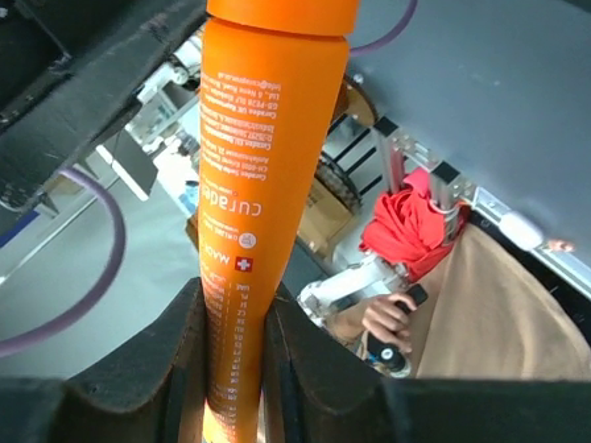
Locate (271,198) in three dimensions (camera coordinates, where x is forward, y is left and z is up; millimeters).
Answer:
(103, 5, 5)

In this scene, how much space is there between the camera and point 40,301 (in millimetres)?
3056

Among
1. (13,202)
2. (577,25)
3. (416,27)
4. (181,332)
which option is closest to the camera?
(181,332)

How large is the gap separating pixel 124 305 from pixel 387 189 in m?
2.233

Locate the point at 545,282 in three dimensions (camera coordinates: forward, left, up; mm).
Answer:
(938, -429, -106)

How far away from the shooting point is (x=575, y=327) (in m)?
0.923

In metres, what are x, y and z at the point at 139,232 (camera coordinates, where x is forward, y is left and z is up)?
(2.939, 0.905, -0.065)

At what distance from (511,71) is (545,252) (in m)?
0.283

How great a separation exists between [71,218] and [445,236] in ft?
8.985

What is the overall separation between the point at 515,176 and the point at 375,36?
237 millimetres

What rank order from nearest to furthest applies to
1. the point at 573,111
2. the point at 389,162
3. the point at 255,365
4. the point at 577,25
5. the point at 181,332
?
the point at 181,332 < the point at 255,365 < the point at 577,25 < the point at 573,111 < the point at 389,162

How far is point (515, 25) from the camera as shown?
447 millimetres

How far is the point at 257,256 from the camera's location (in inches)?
4.31

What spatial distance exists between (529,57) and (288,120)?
0.437m

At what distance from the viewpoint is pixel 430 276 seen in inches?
40.93

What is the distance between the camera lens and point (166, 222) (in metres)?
2.937

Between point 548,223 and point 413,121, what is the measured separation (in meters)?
0.221

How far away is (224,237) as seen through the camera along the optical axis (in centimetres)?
10.8

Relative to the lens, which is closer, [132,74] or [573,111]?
[132,74]

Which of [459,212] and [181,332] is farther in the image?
[459,212]

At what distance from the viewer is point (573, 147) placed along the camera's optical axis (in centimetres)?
51.0

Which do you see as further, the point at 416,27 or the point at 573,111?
the point at 416,27

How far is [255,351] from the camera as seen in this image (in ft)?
0.405
